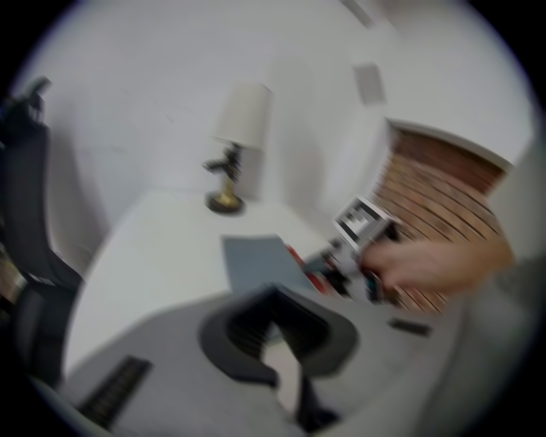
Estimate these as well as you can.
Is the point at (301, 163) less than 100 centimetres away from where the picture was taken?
Yes.

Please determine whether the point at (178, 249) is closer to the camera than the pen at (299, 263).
Yes.

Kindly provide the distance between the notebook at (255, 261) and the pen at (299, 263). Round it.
10 centimetres.

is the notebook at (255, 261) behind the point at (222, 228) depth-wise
No.

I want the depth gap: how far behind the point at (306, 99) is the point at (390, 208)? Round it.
18 centimetres.

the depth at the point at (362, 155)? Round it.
60 centimetres.

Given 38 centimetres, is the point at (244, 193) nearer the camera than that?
No.

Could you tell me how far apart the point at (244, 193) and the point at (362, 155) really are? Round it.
67 centimetres.

